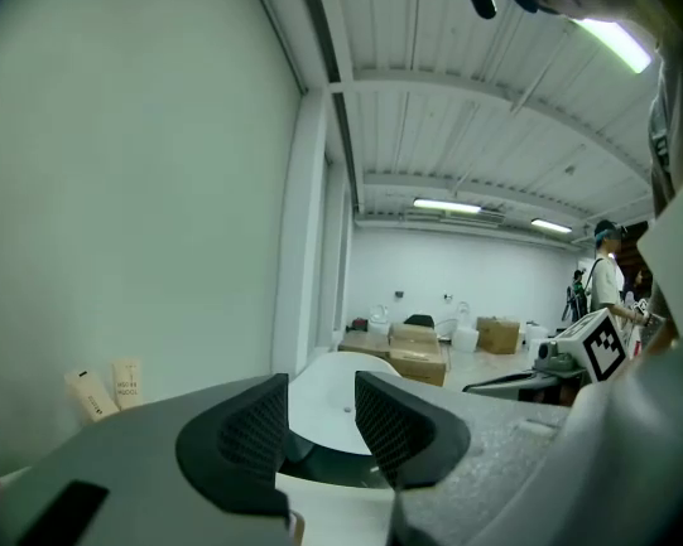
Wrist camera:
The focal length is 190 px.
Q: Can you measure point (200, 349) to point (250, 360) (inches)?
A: 14.4 inches
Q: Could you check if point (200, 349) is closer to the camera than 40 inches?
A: yep
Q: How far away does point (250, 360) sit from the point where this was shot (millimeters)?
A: 857 millimeters
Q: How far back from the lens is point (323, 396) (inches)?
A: 51.5 inches
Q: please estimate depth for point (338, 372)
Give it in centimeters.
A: 145.1 centimeters
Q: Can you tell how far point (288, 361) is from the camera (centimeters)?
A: 101.6 centimeters
